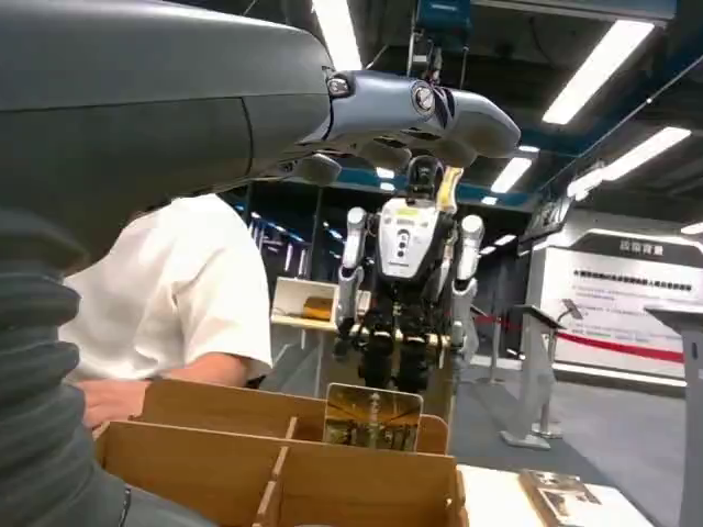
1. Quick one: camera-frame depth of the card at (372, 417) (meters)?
0.26
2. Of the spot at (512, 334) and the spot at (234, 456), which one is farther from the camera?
spot at (512, 334)
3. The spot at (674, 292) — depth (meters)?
3.96
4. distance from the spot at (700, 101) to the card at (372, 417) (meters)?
3.24
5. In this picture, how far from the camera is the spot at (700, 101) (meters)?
2.56
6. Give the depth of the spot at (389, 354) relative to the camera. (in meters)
2.02
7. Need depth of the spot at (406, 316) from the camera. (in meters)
1.95
